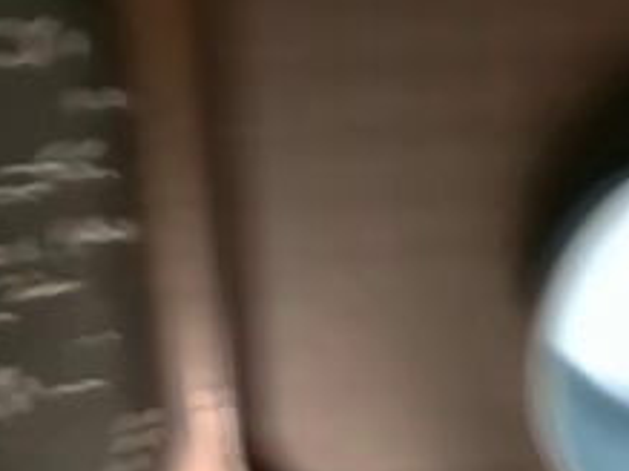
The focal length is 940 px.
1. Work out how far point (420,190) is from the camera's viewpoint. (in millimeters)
Around 270 mm.
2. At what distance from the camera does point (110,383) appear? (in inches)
Around 10.9 in.
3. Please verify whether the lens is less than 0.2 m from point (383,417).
No.
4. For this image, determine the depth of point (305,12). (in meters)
Around 0.255 m.
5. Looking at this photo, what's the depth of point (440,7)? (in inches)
Around 10.1 in.
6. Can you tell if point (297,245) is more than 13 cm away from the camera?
Yes.
